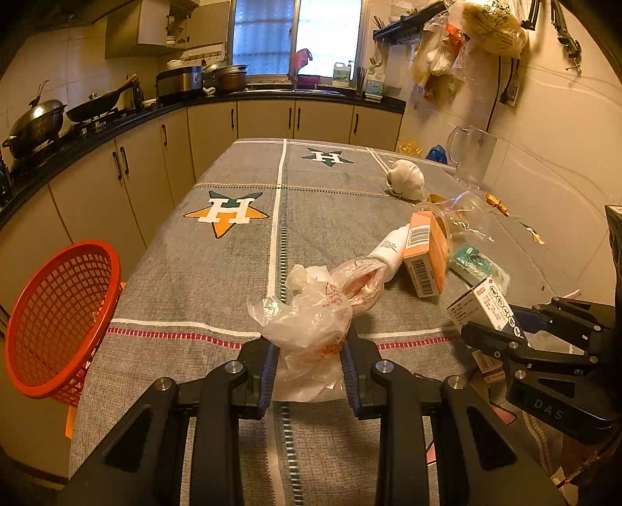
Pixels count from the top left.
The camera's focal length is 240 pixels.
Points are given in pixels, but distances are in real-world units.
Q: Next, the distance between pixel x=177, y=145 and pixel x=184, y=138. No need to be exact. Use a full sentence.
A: Taking depth into account, pixel x=177, y=145 and pixel x=184, y=138 are 11 cm apart.
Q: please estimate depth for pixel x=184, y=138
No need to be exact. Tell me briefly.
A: Pixel x=184, y=138 is at a depth of 126 cm.
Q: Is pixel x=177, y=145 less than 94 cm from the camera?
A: no
